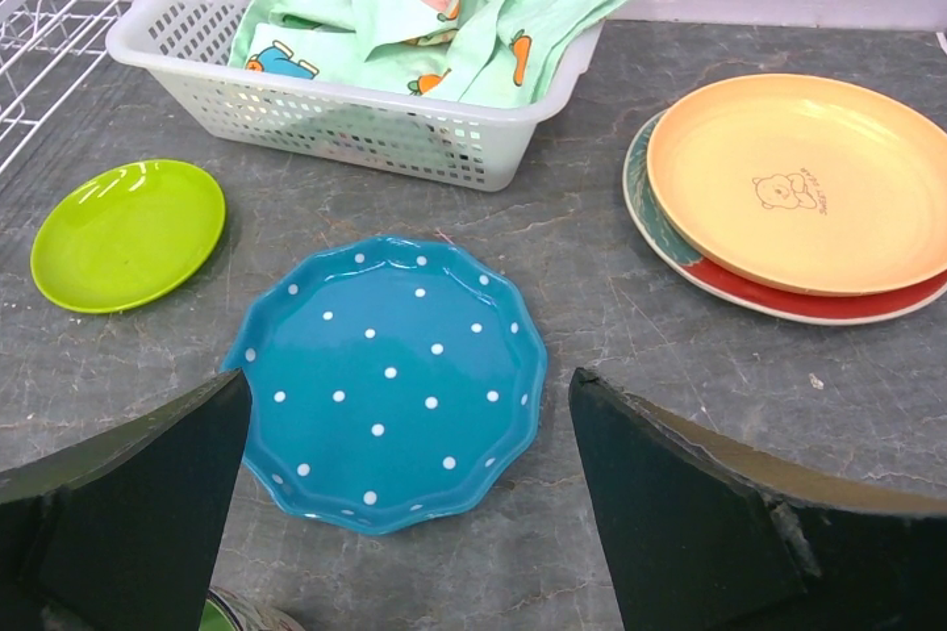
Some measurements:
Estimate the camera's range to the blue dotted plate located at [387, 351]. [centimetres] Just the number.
36.4
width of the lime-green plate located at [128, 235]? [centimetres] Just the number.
14.9
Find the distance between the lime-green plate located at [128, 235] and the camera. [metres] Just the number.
0.445
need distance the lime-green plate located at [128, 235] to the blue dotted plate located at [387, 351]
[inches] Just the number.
9.4
